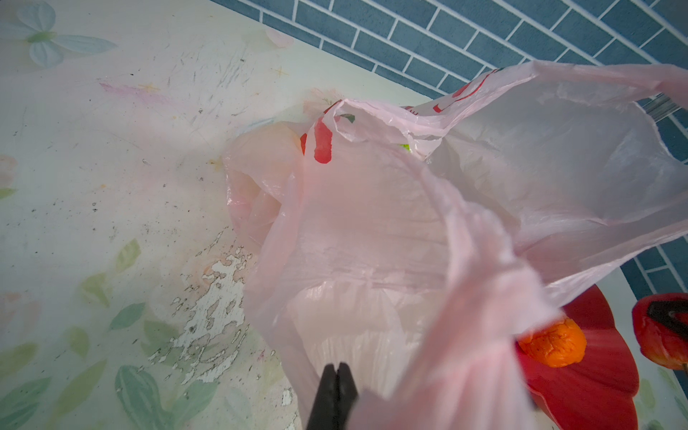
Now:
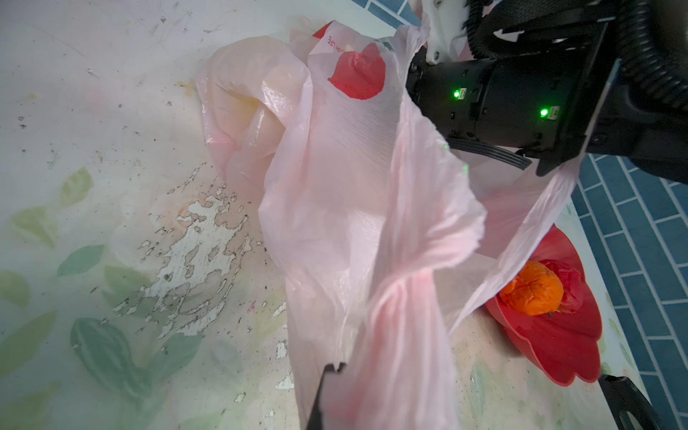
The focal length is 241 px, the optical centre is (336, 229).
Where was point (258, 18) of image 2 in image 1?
[276, 97]
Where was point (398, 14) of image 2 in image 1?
[402, 72]
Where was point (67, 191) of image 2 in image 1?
[121, 259]
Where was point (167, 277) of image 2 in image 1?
[191, 329]
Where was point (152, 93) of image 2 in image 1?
[189, 172]
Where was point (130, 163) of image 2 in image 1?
[169, 232]
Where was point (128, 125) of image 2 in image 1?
[169, 200]
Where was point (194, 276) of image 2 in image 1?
[213, 328]
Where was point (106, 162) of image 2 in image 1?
[151, 233]
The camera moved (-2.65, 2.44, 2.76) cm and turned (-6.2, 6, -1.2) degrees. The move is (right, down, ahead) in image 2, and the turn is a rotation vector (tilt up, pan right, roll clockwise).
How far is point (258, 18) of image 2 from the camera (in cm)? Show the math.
In image 1: (276, 97)
Lens distortion: small, but non-square pixels can throw off triangulation
Depth by eye ≈ 33.1 cm
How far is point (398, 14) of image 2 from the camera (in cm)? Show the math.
In image 1: (402, 72)
Lens distortion: small, but non-square pixels can throw off triangulation
Depth by eye ≈ 51.5 cm
